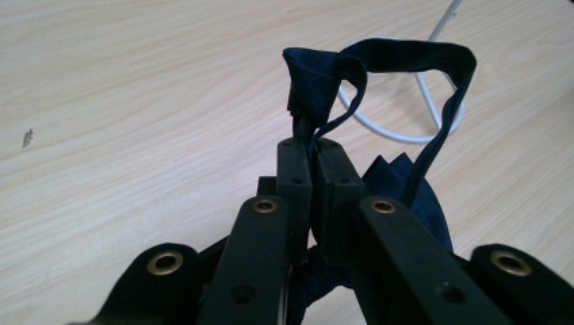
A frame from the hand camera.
quick q: the spot at x=287, y=81 under 4.8 inches from the cam?
Answer:
Nope
quick q: the spot at x=175, y=92 under 20 inches from the cam?
Answer:
Yep
quick q: the spot at x=371, y=130 under 20 inches from the cam?
Answer:
Yep
quick q: the spot at x=50, y=46 under 25 inches from the cam?
Answer:
Yep
quick q: the spot at x=263, y=72 under 9 inches from the cam?
Answer:
Nope
